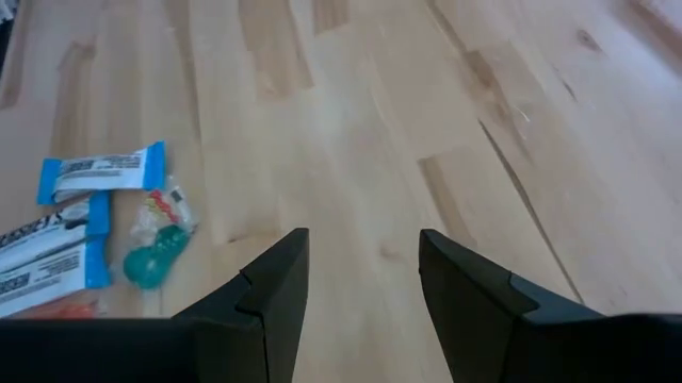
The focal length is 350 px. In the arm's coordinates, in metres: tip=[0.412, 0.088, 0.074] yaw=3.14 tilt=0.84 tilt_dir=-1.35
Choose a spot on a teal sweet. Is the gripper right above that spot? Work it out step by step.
Teal sweet: at (150, 260)
Going straight down, the gripper lands at: (397, 291)
Offset right in the image: about -0.140 m
Offset up in the image: about 0.020 m
Image right, in the arm's axes = (cos(yaw), sin(yaw)) = (cos(3.14), sin(3.14)) = (-1.000, 0.002)
Image up, in the arm's axes = (-sin(yaw), cos(yaw)) = (-0.002, -1.000)
Move = offset right * image right + offset up * image up = -0.140 * (-1.000, 0.002) + 0.020 * (-0.002, -1.000) = (0.140, -0.020) m
New position = tip + move = (0.412, 0.088) + (0.140, -0.020) = (0.552, 0.068) m
Distance to move = sqrt(0.140^2 + (-0.020)^2) = 0.141 m
Lined up (within 0.02 m)? 0.141 >= 0.02, so no
